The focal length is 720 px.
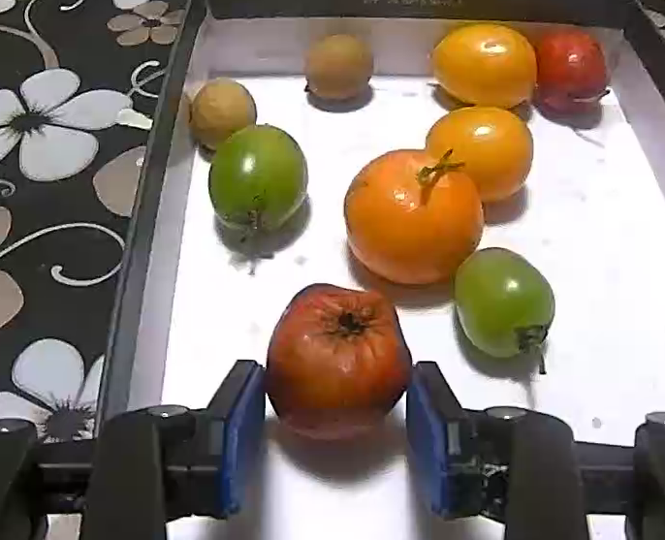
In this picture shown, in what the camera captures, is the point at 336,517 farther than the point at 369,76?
No

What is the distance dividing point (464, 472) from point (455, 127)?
0.13m

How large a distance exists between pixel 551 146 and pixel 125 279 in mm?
166

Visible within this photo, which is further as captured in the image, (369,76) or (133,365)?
(369,76)

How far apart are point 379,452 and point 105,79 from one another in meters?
0.19

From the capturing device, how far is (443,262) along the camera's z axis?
19.7 cm

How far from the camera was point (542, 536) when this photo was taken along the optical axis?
73 millimetres

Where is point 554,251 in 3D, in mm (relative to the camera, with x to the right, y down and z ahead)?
(71, -5, 225)

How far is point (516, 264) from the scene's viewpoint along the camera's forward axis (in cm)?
18.9

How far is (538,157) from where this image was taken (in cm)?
25.3

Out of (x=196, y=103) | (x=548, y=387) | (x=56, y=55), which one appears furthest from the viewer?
(x=56, y=55)

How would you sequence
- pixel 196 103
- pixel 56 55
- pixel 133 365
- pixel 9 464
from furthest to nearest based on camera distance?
pixel 56 55 → pixel 196 103 → pixel 133 365 → pixel 9 464

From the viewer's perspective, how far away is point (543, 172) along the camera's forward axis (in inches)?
9.76

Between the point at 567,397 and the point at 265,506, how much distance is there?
8.7 centimetres

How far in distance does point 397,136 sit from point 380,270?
7.4cm

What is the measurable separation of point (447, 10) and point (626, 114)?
8.4 cm

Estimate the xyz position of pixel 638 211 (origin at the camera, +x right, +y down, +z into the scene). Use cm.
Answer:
(10.7, -1.9, 23.8)

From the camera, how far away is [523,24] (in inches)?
10.44

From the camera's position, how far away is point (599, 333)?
20.5 centimetres

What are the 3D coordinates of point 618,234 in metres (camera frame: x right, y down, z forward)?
(0.096, -0.011, 0.231)

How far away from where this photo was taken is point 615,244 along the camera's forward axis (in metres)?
0.23

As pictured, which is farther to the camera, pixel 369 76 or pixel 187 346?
pixel 369 76

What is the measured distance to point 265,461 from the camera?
178mm
